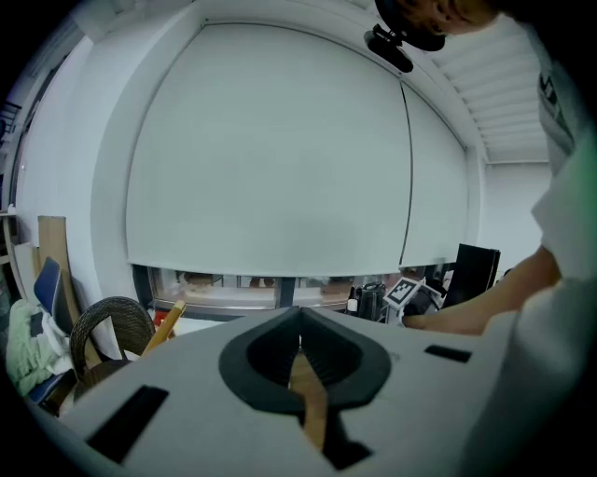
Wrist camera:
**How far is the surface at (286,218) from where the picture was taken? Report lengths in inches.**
I'd estimate 26.3 in.

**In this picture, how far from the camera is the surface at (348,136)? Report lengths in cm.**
That's 68.3 cm.

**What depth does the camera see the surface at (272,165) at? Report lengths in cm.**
61.1 cm.

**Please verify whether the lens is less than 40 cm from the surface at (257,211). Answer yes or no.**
No.

